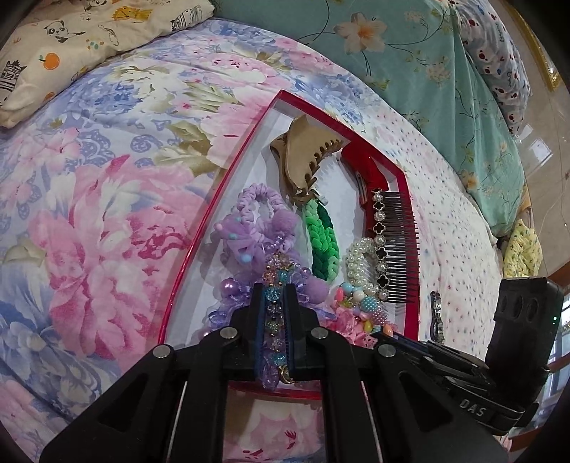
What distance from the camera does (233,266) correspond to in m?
0.144

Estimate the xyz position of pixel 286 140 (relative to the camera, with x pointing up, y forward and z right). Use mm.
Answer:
(83, 184, 12)

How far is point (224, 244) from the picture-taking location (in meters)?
0.148

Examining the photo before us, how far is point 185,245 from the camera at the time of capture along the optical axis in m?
0.135

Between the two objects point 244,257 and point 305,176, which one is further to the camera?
point 305,176

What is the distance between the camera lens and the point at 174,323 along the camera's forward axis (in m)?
0.111

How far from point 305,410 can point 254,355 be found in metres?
0.107

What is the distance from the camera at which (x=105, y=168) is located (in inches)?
4.92

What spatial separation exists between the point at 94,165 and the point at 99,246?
0.222ft

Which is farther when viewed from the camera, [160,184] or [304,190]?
[304,190]

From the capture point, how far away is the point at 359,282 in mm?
176

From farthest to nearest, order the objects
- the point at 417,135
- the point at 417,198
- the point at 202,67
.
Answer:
the point at 417,135 → the point at 417,198 → the point at 202,67

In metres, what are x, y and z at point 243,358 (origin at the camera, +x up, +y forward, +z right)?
(-0.043, 0.067, -0.011)

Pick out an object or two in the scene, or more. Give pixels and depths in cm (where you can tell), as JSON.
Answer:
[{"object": "bed", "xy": [89, 199], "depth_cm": 11.3}, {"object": "sparkly beaded bracelet", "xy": [273, 313]}, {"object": "red tray", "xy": [214, 199], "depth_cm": 13.0}]

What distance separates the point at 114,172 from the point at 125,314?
0.102 metres

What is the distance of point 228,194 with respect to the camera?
163 mm

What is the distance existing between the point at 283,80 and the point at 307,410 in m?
0.406

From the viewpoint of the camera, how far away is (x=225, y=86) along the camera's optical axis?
227mm
